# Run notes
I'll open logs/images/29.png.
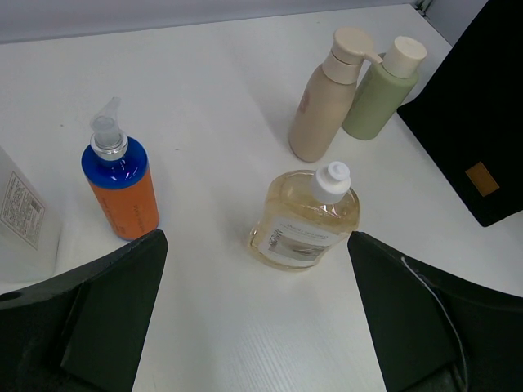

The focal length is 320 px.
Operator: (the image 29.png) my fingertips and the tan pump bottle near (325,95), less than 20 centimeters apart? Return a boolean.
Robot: false
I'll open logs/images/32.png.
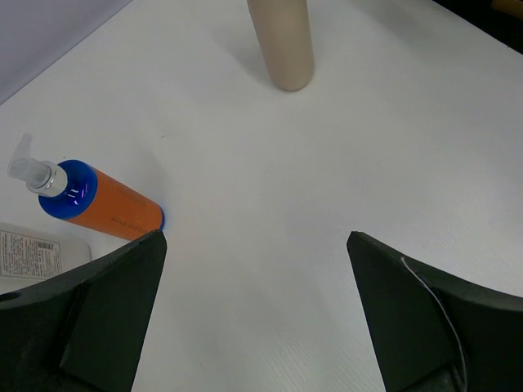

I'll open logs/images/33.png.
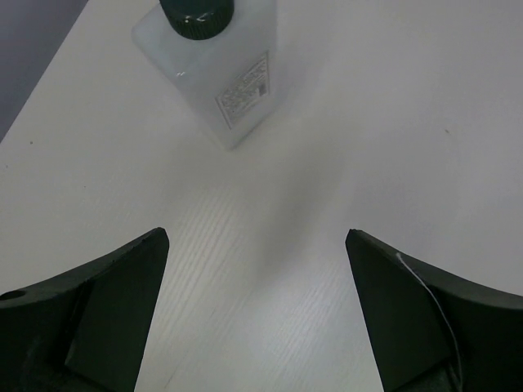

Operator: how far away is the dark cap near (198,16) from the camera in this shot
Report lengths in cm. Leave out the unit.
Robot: 14.8
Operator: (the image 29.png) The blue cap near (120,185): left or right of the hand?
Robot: left
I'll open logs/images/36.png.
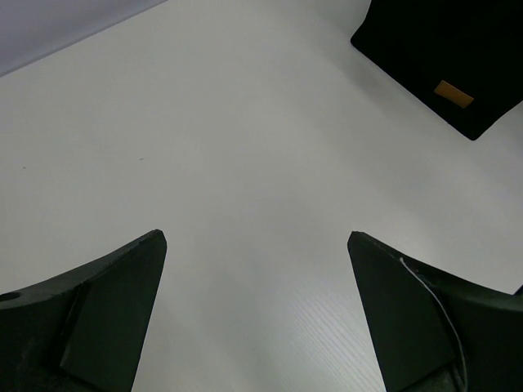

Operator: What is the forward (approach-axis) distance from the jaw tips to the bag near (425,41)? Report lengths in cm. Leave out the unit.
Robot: 35.6
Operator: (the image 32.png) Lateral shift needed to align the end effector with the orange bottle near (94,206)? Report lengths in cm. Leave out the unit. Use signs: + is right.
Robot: -15.1
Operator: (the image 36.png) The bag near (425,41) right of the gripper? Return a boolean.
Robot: true
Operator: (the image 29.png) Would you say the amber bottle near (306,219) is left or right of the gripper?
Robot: right
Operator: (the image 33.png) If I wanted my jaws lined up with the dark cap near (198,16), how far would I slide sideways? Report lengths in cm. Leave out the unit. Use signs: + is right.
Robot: -2.9
